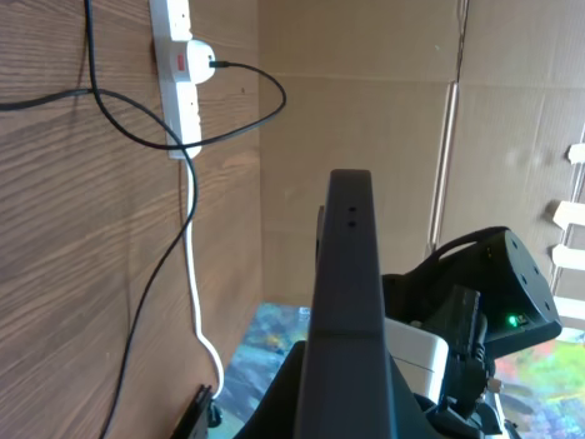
- closest between the point at (x=375, y=340) and the point at (x=154, y=48): point at (x=375, y=340)
- closest between the point at (x=23, y=199) and the point at (x=395, y=208): point at (x=23, y=199)
- closest between the point at (x=20, y=320) and the point at (x=408, y=95): point at (x=20, y=320)
- depth at the point at (x=246, y=166) (m): 0.90
- the point at (x=20, y=320) → the point at (x=375, y=340) length (m): 0.37
- line length the point at (x=154, y=48) to the point at (x=408, y=95) (m): 0.57
- Euclidean distance the point at (x=246, y=166) to the point at (x=395, y=208) (m): 0.36
